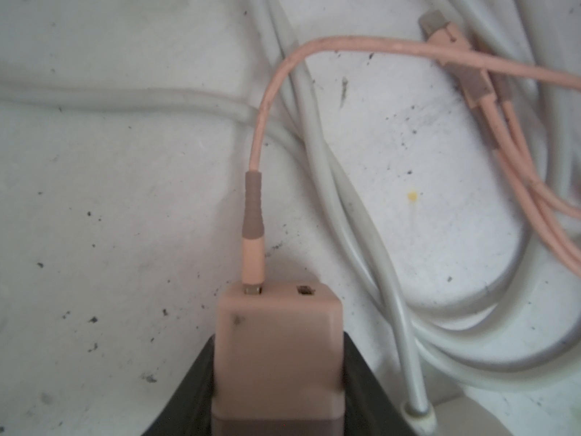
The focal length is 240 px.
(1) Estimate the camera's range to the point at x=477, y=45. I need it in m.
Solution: I'd estimate 0.102 m.
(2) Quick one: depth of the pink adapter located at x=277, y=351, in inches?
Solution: Estimated at 2.9 in.
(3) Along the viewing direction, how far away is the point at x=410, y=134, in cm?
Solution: About 10.2 cm from the camera.
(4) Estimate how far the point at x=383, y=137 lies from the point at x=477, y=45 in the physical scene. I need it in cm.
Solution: Looks like 5.2 cm.
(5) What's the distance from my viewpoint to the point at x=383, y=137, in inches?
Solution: It's 4.0 in away.
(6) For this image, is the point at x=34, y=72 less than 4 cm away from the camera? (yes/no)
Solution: no
